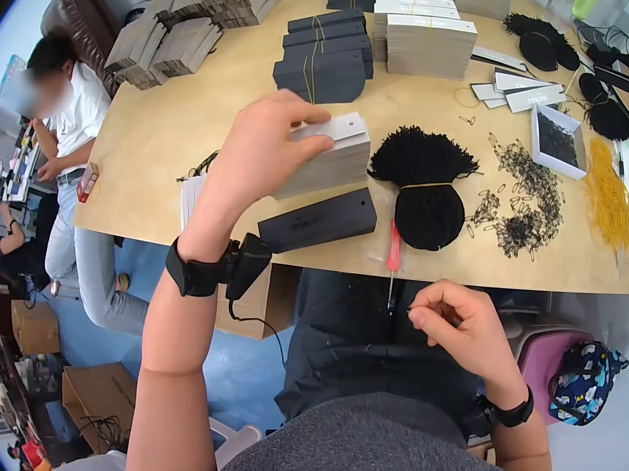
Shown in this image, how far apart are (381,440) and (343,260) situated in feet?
0.709

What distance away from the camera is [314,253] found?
1.134 ft

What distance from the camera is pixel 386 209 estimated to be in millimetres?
329

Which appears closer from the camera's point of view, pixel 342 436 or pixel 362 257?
pixel 342 436

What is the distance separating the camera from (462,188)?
1.016ft

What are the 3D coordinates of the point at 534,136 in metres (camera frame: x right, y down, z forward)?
(0.320, -0.154, 0.284)

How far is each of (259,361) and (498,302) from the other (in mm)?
1006

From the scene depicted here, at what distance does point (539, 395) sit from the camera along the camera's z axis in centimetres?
40.5

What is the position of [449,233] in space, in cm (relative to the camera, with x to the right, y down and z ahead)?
(14.9, -0.3, 27.5)

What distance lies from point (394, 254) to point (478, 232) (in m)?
0.113

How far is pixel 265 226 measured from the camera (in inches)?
11.29

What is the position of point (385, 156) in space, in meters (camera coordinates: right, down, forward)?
(0.089, -0.101, 0.327)

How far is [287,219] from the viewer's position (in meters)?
0.283

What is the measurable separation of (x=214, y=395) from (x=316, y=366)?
3.328 feet

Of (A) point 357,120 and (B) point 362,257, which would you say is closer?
(A) point 357,120

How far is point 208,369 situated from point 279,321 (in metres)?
0.562

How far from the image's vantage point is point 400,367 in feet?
1.309

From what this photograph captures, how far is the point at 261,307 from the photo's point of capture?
2.546 ft

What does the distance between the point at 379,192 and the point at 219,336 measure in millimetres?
1041

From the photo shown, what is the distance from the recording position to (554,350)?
16.59 inches
